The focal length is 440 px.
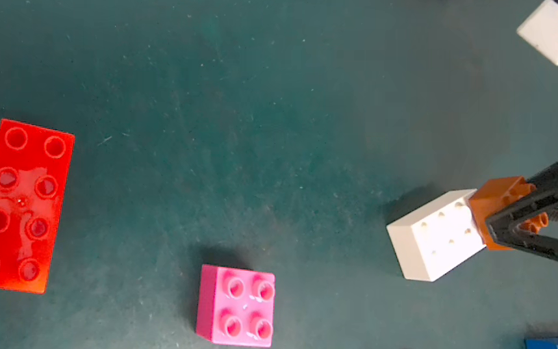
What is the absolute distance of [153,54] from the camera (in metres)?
0.217

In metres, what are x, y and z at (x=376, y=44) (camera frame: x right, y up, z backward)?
(0.060, 0.082, -0.309)

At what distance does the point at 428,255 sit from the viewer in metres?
0.281

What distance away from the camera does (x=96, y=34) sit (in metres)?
0.201

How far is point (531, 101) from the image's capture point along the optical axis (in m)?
0.395

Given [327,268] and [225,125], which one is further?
[327,268]

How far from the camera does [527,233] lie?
11.26 inches

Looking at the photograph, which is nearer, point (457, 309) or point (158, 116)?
point (158, 116)

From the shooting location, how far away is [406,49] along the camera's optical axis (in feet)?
1.066

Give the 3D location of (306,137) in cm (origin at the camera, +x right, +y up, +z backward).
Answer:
(1.3, 2.1, -26.6)

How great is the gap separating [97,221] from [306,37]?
0.164 metres

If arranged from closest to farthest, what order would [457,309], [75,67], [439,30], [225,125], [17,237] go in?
[17,237]
[75,67]
[225,125]
[457,309]
[439,30]

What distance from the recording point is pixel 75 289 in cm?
18.2

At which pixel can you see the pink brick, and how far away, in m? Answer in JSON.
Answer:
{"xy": [234, 305], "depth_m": 0.207}

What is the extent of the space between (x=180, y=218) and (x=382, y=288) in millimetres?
132

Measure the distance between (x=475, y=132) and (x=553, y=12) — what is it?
133 millimetres

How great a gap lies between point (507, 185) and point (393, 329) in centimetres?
10.2

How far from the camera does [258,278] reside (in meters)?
0.213
